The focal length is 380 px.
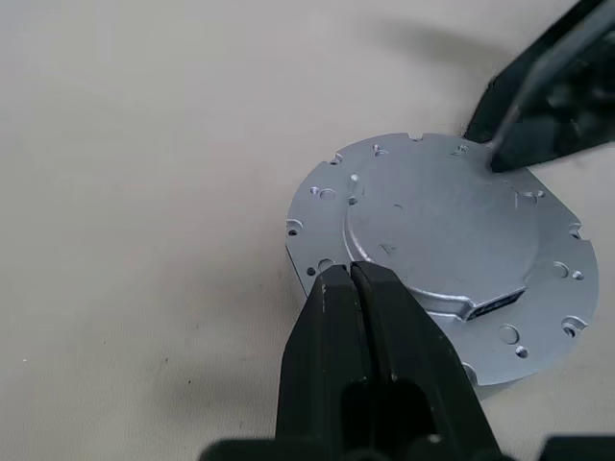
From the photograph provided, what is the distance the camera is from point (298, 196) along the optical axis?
0.414ft

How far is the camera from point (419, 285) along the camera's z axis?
0.106 metres

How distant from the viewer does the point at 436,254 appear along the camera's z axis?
11.2 cm

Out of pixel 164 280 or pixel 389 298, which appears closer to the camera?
pixel 389 298

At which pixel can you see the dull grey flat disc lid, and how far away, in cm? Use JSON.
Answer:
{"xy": [436, 230], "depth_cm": 11.7}

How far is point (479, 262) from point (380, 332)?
5.8 centimetres

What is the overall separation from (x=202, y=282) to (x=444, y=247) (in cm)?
7.8

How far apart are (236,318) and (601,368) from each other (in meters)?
0.119

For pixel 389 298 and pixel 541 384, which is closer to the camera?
pixel 389 298

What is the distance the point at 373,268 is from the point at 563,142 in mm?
68

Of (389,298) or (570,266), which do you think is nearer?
(389,298)

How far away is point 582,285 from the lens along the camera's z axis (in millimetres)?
108

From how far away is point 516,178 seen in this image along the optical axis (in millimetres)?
127

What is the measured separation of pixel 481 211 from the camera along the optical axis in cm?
12.0

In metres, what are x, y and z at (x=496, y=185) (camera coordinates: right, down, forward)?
(0.063, -0.016, 0.126)

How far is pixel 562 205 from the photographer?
123 mm

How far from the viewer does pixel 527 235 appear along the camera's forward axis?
4.53 inches

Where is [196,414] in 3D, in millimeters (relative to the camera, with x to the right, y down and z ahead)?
(-31, 51, 105)
